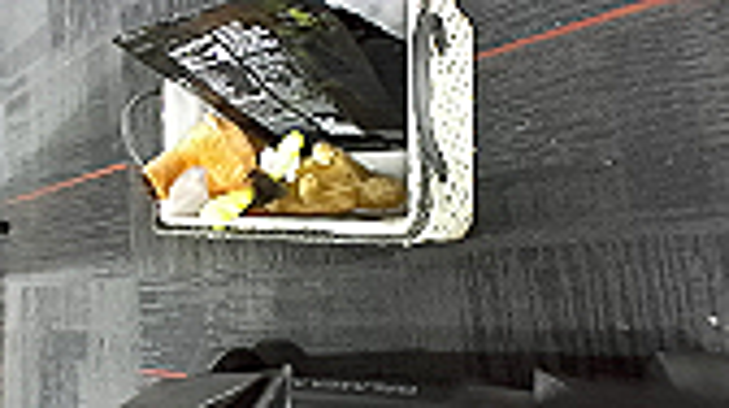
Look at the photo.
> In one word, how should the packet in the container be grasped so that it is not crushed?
Gently
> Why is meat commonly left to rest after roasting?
Resting allows the juices to redistribute so that the meat stays moist when it is carved.
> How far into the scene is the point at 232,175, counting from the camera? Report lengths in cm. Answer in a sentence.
The depth is 50.9 centimeters.
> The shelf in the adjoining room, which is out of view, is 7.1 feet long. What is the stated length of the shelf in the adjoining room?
7.1 feet
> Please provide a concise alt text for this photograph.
A white container holding a dark packet and several colourful items stands on a grey carpeted floor.
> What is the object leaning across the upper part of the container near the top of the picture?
It is a black packet with pale printing on it.
